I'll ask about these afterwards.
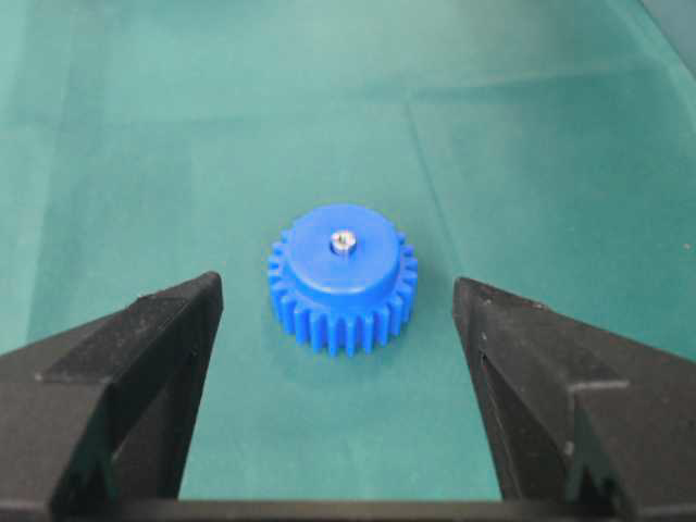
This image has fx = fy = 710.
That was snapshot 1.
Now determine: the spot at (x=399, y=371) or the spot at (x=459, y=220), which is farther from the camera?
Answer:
The spot at (x=459, y=220)
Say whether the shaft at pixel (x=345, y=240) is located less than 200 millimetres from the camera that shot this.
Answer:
No
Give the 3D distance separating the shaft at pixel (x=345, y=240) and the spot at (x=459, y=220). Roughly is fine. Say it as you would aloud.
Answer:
One hundred three millimetres
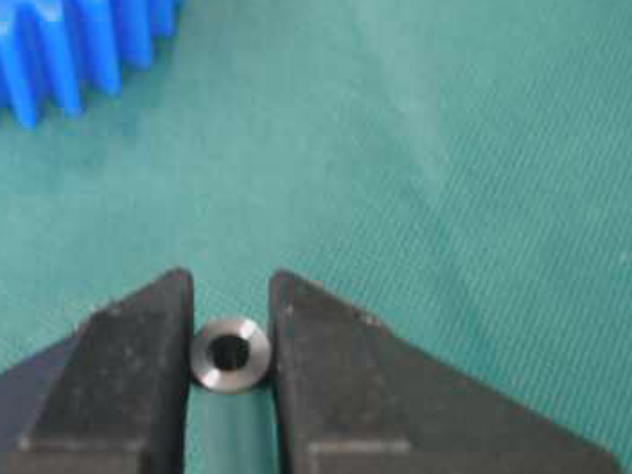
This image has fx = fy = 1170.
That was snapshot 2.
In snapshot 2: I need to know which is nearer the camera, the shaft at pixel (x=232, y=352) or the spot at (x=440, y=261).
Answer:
The shaft at pixel (x=232, y=352)
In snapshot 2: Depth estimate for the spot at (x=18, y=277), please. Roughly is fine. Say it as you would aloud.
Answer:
Two hundred fifteen millimetres
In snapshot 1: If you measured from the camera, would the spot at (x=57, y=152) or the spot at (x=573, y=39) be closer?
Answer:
The spot at (x=57, y=152)
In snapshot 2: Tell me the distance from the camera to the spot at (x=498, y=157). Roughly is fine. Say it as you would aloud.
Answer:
Two hundred thirty-five millimetres
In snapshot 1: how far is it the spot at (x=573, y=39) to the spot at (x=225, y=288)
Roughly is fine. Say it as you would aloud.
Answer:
Three hundred forty-four millimetres
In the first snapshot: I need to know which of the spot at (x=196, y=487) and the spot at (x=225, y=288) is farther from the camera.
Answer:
The spot at (x=225, y=288)
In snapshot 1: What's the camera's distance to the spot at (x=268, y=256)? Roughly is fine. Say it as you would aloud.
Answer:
Four hundred thirteen millimetres
